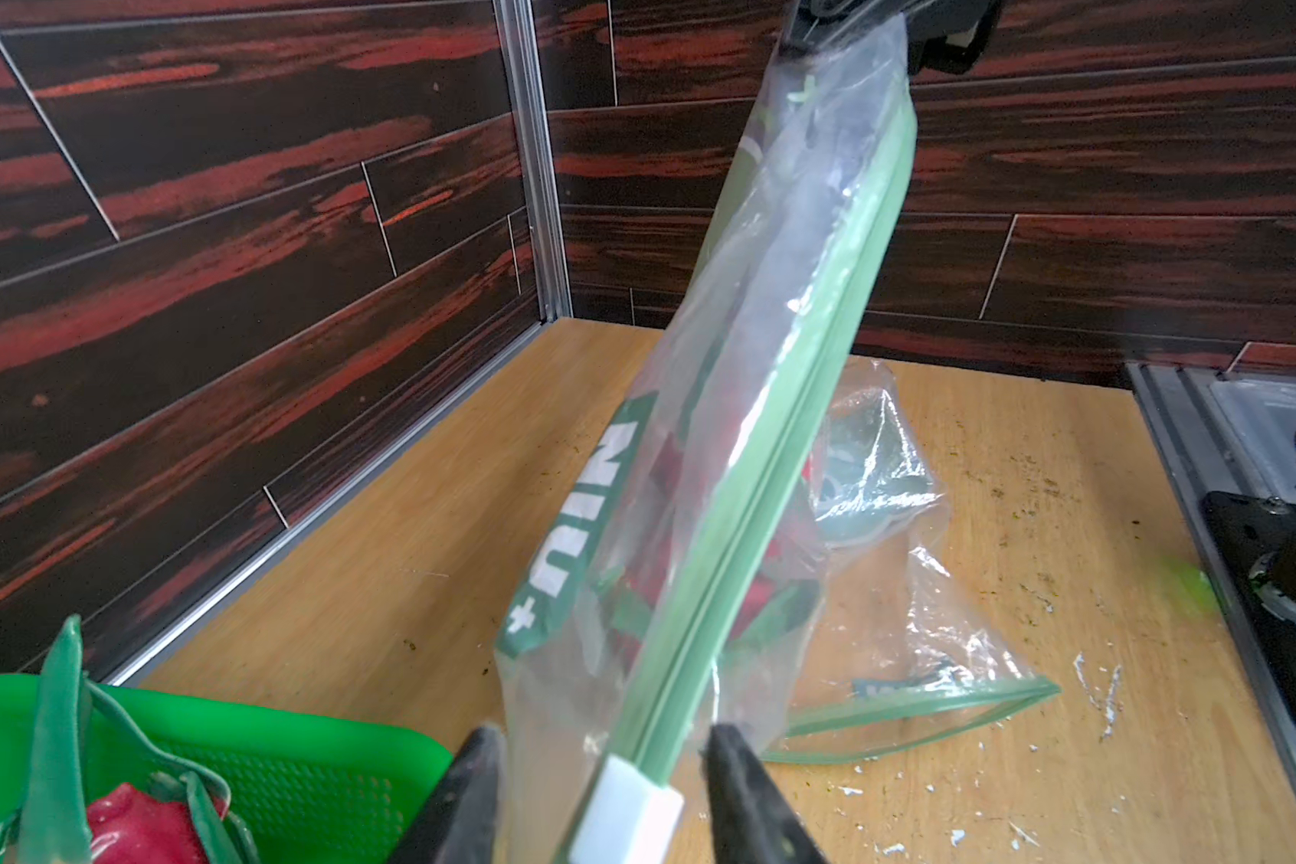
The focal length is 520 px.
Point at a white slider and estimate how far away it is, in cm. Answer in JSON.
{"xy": [626, 835], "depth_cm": 8.1}
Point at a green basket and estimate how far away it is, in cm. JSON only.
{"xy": [316, 724], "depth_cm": 25.6}
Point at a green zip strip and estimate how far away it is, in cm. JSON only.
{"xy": [778, 436], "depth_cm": 10.3}
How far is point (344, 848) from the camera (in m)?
0.281
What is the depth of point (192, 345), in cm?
41.6
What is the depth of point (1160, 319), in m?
0.532
